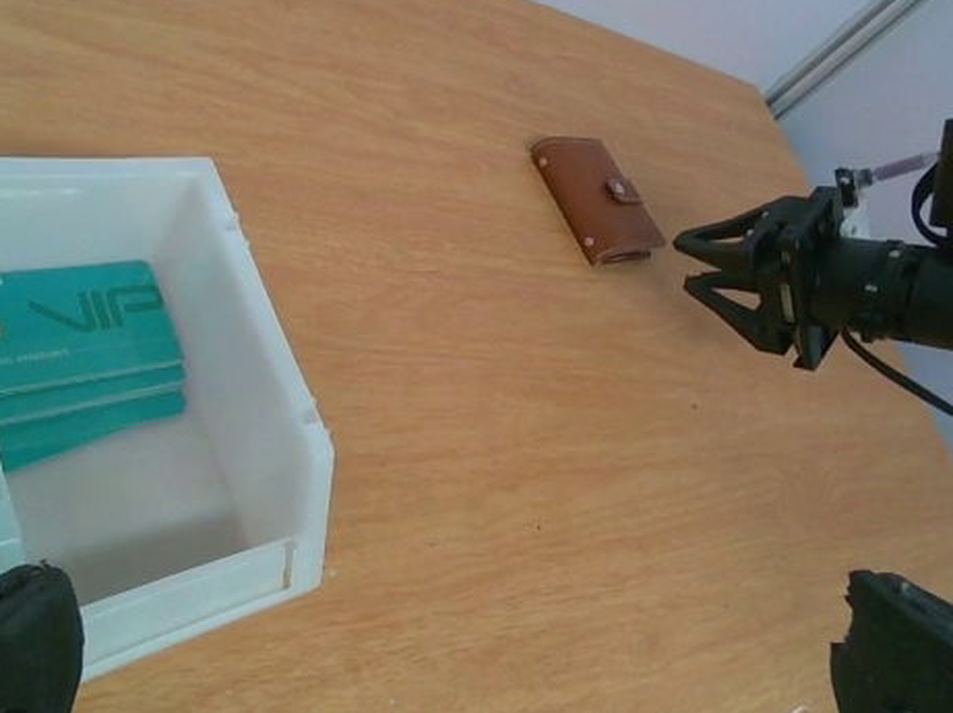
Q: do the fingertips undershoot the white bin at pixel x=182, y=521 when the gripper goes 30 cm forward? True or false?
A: False.
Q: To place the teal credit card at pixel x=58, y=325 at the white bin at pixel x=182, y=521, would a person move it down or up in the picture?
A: Down.
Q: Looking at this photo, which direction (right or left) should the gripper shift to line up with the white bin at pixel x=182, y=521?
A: Left.
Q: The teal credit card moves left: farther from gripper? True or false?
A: True.
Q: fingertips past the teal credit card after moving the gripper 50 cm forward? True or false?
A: True.
